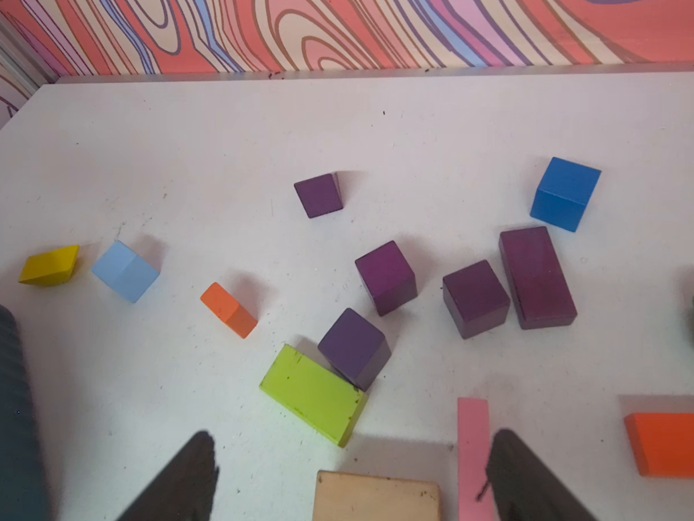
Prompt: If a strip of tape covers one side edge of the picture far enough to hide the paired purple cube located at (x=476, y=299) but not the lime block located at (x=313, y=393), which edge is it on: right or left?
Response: right

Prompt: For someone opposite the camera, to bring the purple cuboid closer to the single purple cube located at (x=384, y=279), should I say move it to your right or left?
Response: right

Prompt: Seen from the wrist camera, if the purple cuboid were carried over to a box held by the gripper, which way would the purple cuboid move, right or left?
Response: left

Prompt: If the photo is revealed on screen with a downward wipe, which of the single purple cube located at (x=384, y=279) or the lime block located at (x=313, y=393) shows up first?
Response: the single purple cube

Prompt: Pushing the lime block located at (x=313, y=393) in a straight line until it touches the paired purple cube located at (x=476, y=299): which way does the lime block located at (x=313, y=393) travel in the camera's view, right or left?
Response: right

